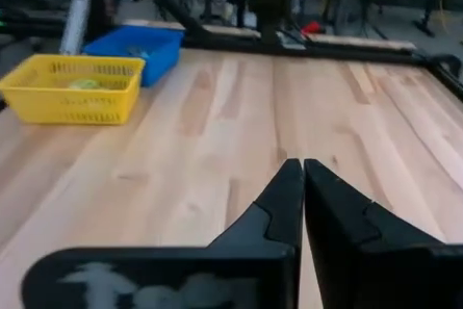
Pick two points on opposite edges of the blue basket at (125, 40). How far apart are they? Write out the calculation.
True span ≈ 14.9 cm
Edges: (86, 46), (176, 60)
Apparent span = √((176 - 86)² + (60 - 46)²) = 91 px
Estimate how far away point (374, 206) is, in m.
0.07
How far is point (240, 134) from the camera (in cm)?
46.6
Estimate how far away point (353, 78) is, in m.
0.67
